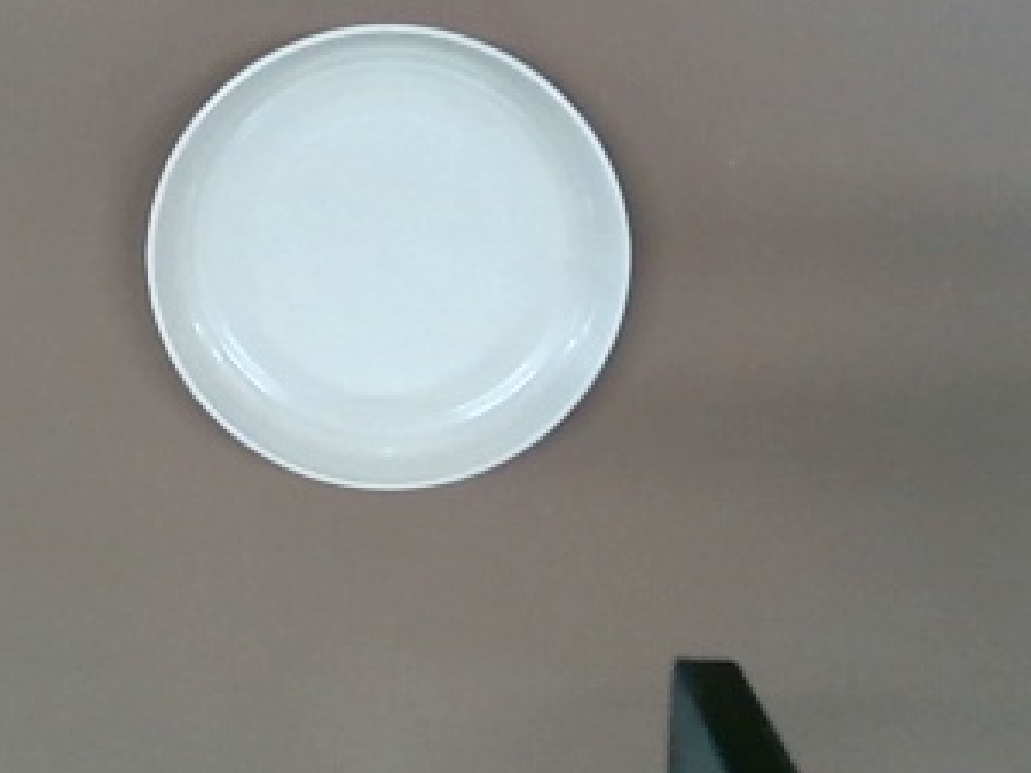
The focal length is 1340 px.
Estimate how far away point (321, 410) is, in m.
0.58
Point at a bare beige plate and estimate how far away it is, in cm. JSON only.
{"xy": [390, 255], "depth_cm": 56.8}
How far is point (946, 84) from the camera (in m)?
0.55
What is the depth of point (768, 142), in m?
0.56
